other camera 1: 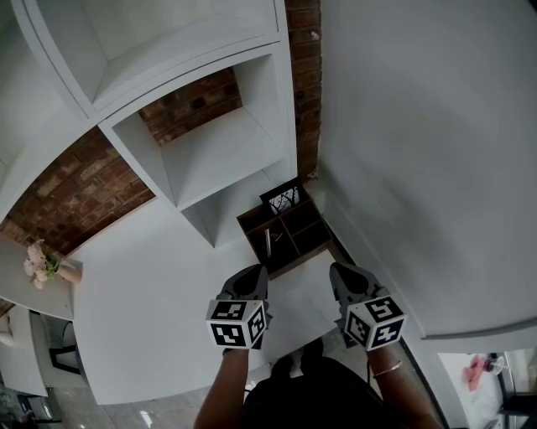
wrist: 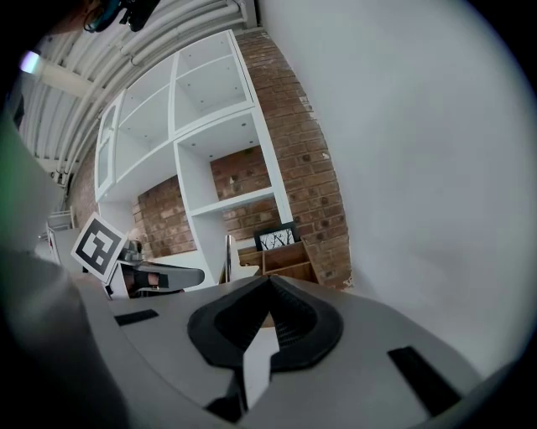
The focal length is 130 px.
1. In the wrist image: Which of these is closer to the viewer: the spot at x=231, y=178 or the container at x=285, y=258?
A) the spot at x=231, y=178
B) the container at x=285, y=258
B
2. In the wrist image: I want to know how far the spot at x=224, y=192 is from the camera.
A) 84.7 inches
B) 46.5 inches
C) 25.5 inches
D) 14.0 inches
C
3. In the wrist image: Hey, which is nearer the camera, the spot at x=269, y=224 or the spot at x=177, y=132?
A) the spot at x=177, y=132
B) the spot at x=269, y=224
A
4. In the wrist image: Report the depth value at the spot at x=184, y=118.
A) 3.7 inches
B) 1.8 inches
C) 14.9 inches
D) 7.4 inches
C
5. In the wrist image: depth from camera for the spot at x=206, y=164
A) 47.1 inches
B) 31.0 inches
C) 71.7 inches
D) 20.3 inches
D
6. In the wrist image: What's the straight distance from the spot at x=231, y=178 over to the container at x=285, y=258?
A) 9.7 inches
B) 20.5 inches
B
